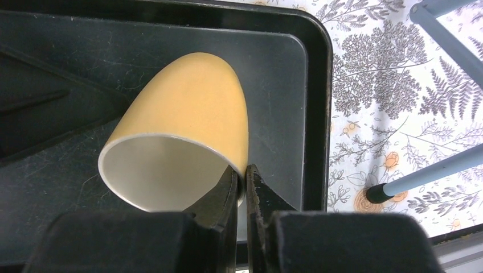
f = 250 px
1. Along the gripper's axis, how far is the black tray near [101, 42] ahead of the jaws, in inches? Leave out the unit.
4.6
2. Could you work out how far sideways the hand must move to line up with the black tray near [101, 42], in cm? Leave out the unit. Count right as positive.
-12.2
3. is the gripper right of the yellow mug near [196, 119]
Yes
